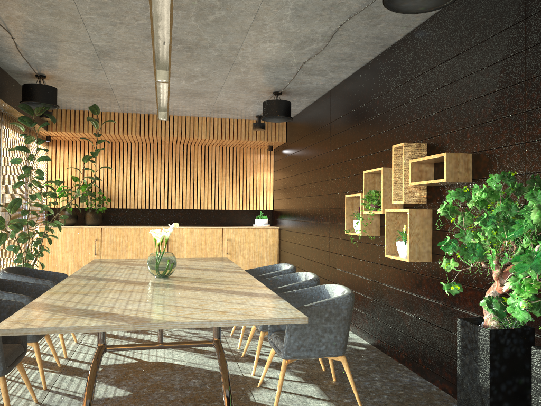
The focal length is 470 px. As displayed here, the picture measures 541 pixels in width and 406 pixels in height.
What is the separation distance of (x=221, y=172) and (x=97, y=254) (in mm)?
3166

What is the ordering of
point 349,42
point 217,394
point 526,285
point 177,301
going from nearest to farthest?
point 526,285 < point 177,301 < point 217,394 < point 349,42

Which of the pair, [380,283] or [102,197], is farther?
[102,197]

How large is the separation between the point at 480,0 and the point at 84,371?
4.90 metres

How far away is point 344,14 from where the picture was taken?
4.50 meters

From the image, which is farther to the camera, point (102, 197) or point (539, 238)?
point (102, 197)

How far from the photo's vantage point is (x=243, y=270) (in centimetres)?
526

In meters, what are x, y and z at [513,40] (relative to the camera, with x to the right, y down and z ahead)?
(1.78, -1.18, 3.42)

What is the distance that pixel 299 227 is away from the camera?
8752 mm

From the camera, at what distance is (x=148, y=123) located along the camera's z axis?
31.2 ft

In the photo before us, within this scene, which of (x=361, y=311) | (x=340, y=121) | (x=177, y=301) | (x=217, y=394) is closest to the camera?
(x=177, y=301)

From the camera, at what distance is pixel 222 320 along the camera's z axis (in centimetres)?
284

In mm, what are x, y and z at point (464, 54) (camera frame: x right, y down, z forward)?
(1652, -1265, 3986)

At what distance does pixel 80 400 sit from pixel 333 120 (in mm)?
5001

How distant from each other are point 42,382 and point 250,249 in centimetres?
623

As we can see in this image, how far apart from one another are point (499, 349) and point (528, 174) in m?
1.23

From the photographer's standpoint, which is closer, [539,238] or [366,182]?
[539,238]

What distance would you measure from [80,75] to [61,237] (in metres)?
3.94

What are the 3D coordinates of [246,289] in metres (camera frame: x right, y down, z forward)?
(-0.20, 0.74, 3.97)

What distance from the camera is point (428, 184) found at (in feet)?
13.9

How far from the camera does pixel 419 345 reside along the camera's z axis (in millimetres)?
4617

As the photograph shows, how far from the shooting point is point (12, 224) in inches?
259

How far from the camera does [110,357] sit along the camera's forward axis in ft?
16.6
